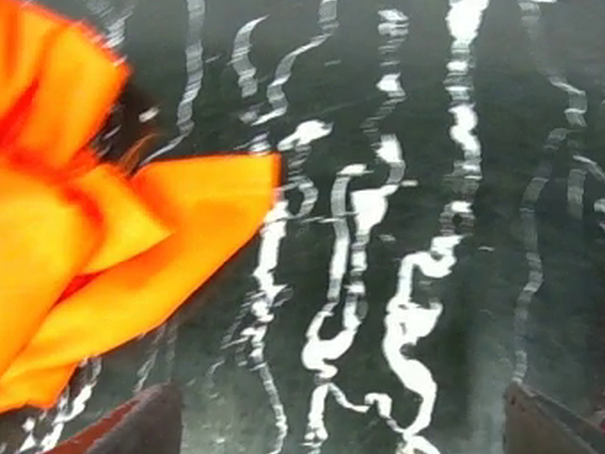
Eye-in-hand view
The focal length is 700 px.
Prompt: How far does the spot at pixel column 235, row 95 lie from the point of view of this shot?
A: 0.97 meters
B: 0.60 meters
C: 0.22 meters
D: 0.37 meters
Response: D

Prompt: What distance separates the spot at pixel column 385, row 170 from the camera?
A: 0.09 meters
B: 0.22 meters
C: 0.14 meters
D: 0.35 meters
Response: D

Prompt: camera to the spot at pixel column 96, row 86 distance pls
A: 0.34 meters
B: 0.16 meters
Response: A

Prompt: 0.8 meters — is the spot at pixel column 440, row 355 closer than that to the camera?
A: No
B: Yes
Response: B

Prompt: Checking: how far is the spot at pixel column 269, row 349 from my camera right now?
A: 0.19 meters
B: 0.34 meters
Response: B

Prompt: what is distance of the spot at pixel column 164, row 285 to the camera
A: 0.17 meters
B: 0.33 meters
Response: B

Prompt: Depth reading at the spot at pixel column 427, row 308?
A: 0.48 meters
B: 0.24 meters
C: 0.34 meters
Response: C

